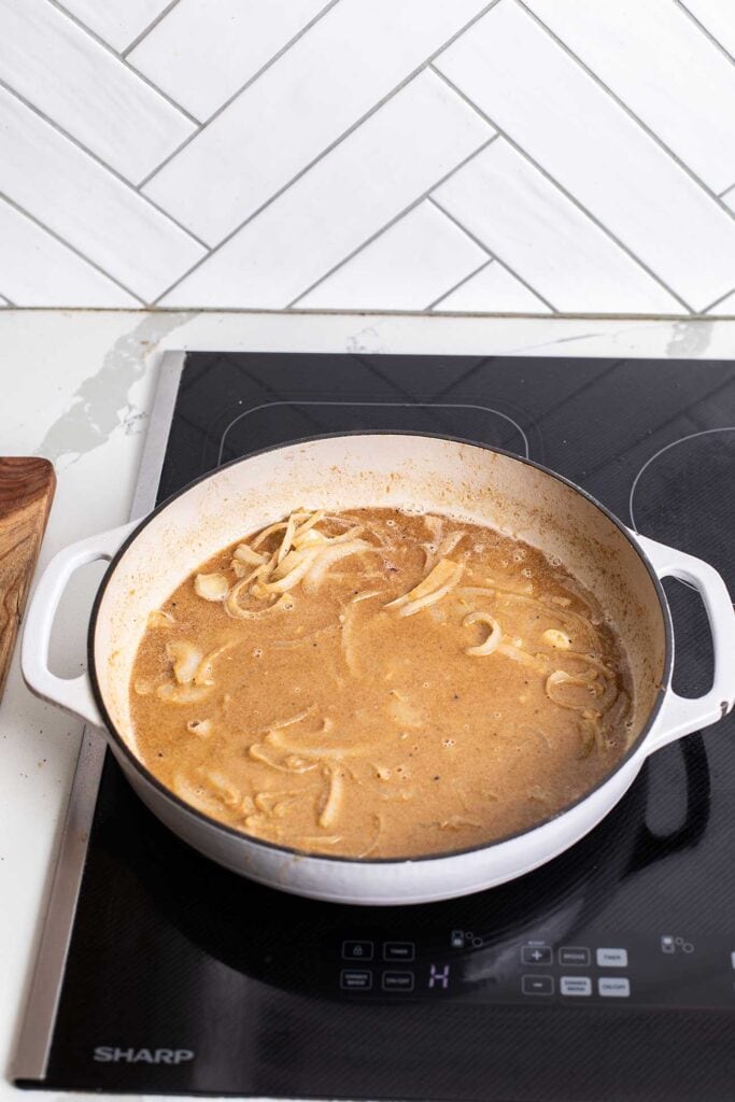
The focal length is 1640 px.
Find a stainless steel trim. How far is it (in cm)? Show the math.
Position in the image: (87, 792)
Edge pixels: (27, 1079), (175, 352)
Size in pixels = sqrt((175 - 27)^2 + (1079 - 352)^2) = 742 px
Physical size: about 39.5 cm
Depth = focal length * physical size / size in pixels = 1640 * 39.5 / 742 = 87.3 cm
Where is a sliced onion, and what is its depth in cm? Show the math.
Position in the image: (426, 583)
Edge pixels: (385, 607), (455, 563)
Size in pixels = sqrt((455 - 385)^2 + (607 - 563)^2) = 83 px
Physical size: about 4.9 cm
Depth = focal length * physical size / size in pixels = 1640 * 4.9 / 83 = 96.8 cm
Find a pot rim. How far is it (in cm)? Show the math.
Position in the image: (338, 857)
Edge pixels: (87, 667), (669, 645)
Size in pixels = sqrt((669 - 87)^2 + (667 - 645)^2) = 582 px
Physical size: about 28.5 cm
Depth = focal length * physical size / size in pixels = 1640 * 28.5 / 582 = 80.3 cm
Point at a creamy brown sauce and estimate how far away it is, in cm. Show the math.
Position in the image: (381, 686)
Edge pixels: (135, 686), (629, 686)
Size in pixels = 629 - 135 = 494 px
Physical size: about 27.8 cm
Depth = focal length * physical size / size in pixels = 1640 * 27.8 / 494 = 92.3 cm
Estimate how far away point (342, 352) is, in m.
1.165
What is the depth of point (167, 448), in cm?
108.9
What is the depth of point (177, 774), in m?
0.883
